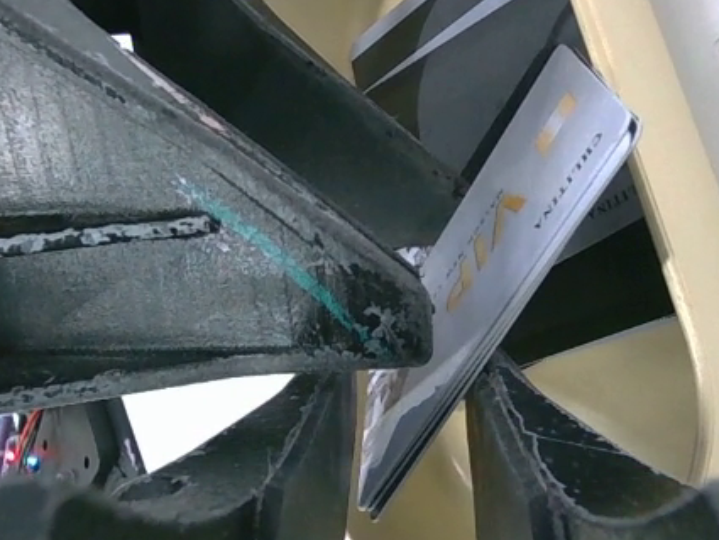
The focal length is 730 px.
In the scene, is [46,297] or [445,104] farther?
[445,104]

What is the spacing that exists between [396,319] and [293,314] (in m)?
0.01

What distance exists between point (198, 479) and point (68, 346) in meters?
0.05

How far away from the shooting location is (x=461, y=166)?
0.628ft

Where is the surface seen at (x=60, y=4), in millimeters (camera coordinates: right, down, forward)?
(-39, -35, 99)

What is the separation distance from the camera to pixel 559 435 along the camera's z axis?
0.298 ft

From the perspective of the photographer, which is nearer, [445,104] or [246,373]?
[246,373]

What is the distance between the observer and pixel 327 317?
10.6 centimetres

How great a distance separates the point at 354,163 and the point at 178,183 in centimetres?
7.0

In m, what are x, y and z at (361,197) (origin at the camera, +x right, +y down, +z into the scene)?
(0.001, -0.017, 0.169)

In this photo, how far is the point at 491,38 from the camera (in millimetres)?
188

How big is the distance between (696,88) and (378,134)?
0.234ft

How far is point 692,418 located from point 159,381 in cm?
11.0

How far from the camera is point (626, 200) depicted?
0.508ft

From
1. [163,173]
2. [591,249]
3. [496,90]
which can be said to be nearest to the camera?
[163,173]

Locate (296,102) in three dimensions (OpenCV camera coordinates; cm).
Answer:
(-1.3, -3.7, 16.4)

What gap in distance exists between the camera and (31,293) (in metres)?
0.11

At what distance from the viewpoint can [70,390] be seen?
110 millimetres

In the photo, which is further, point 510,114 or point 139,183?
point 510,114

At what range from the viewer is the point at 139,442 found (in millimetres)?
350

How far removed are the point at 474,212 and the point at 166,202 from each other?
6.4cm

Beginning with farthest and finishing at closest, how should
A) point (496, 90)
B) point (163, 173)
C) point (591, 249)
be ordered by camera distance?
point (496, 90) → point (591, 249) → point (163, 173)

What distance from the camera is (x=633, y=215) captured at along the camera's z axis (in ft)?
0.50
